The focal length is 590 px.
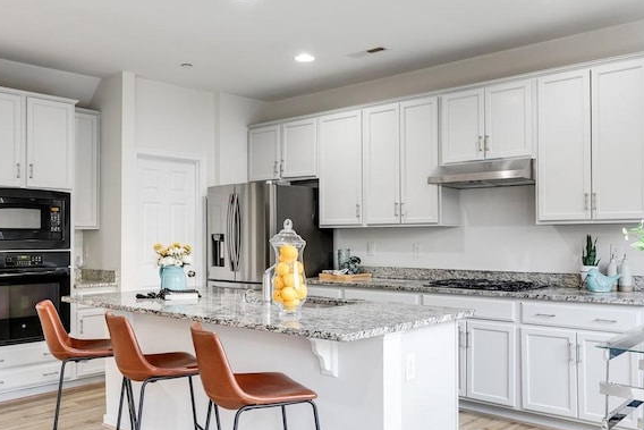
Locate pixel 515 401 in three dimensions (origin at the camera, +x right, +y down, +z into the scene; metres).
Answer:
(1.27, 1.22, 3.92)

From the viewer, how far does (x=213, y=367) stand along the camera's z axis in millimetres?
2218

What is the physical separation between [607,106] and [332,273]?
8.21 ft

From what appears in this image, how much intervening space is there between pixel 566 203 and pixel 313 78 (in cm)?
249

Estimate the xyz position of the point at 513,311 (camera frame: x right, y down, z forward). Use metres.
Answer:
(1.26, 0.63, 3.93)

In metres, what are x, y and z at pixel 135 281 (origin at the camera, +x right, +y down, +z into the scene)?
(-1.65, 0.59, 5.21)

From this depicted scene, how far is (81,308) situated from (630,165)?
4222 millimetres

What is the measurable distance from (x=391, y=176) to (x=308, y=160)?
93 cm

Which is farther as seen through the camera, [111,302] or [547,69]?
[547,69]

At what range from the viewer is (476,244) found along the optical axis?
4745 mm

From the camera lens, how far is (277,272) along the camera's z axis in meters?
2.76

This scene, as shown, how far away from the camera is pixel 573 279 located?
4.24m

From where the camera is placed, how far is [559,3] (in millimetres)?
3650

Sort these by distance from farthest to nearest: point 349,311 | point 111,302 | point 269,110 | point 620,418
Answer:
point 269,110 → point 111,302 → point 349,311 → point 620,418

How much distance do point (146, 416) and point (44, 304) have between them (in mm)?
953

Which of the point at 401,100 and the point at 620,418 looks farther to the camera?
the point at 401,100

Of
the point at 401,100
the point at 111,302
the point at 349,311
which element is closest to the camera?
the point at 349,311

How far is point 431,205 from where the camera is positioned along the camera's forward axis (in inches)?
184

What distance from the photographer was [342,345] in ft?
8.31

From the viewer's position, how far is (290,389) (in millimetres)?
2320

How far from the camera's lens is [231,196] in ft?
17.7

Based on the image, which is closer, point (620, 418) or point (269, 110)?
point (620, 418)

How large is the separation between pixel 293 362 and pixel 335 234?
3.01 m
